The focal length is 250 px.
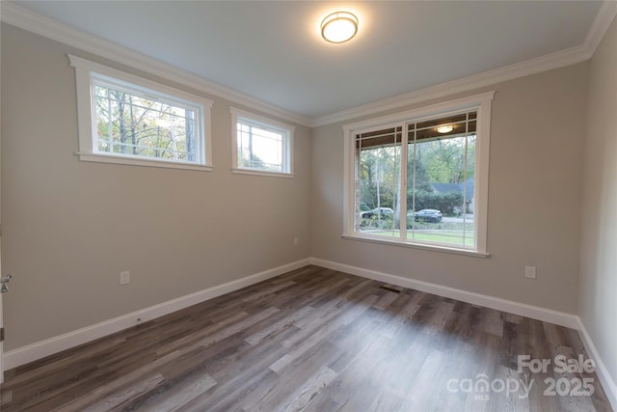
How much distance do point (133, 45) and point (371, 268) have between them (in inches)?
146

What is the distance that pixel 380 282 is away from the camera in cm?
349

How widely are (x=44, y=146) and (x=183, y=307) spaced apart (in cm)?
189

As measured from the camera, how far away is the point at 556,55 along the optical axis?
2.23 m

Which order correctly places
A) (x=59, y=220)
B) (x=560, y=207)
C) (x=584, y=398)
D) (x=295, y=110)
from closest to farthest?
1. (x=584, y=398)
2. (x=59, y=220)
3. (x=560, y=207)
4. (x=295, y=110)

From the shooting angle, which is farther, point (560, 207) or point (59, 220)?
point (560, 207)

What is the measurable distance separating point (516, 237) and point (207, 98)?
3681 mm

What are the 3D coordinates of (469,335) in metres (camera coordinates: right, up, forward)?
(1.44, -1.15, 2.19)

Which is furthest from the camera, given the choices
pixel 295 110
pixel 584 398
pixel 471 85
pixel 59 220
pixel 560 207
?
pixel 295 110

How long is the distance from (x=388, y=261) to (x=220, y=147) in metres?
2.70

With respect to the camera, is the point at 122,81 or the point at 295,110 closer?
the point at 122,81

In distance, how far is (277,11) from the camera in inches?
68.6

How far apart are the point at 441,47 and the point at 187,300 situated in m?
3.54

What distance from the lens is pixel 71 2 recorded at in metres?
1.68

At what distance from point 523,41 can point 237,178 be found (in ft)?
10.2

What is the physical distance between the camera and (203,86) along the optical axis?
2.78m

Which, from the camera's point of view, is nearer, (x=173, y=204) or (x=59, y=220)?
(x=59, y=220)

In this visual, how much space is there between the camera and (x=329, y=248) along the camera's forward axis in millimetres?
4121

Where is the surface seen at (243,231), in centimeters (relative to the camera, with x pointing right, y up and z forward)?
(-87, -34, 329)

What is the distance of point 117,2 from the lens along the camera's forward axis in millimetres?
1671

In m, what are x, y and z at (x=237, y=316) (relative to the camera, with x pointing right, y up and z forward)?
(-0.73, -1.14, 2.53)

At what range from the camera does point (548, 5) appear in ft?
5.48

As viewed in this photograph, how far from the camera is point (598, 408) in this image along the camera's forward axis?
145 centimetres
